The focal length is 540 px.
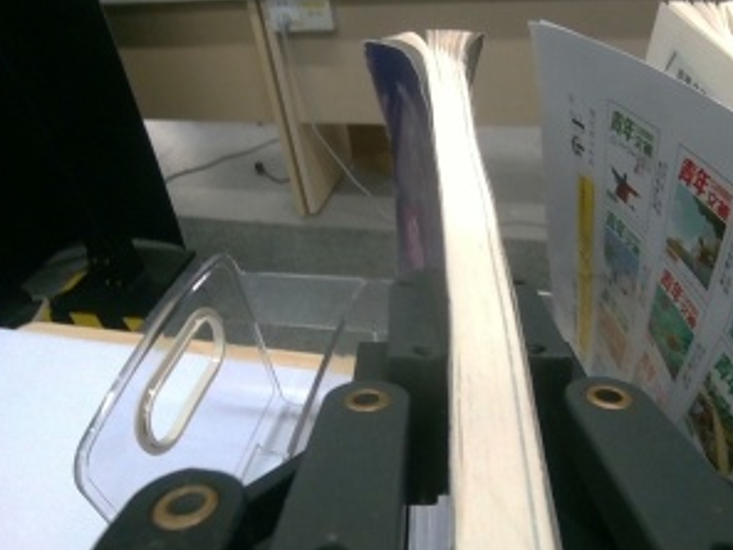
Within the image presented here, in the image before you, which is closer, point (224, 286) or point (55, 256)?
point (224, 286)

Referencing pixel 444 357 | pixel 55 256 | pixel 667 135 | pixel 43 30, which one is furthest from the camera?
pixel 55 256

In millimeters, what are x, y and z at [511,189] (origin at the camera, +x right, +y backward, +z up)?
(496, -1800, 291)

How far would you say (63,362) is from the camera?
470mm

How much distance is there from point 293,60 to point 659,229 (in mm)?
1480

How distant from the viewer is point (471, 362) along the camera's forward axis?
0.071 metres

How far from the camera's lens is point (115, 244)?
1538mm

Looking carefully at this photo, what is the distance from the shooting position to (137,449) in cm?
25.1

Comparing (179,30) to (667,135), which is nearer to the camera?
(667,135)

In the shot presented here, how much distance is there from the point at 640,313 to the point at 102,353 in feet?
1.439

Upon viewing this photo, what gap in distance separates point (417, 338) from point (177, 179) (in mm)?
2194

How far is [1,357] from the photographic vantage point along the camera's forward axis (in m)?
0.485

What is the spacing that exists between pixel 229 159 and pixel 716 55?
7.160 feet

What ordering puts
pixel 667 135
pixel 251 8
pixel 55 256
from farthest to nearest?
pixel 55 256, pixel 251 8, pixel 667 135

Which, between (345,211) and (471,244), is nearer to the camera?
(471,244)

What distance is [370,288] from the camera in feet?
0.990

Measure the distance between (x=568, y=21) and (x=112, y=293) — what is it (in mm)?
1372

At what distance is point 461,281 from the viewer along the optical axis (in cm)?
8.3

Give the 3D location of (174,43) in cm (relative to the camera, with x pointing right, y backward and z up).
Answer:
(-53.0, -154.1, 64.5)

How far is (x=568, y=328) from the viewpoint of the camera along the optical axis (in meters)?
0.246

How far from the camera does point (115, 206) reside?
146.0 centimetres

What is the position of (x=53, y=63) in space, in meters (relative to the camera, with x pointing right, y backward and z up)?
(-0.675, -1.217, 0.459)

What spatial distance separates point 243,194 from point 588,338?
184.6 centimetres
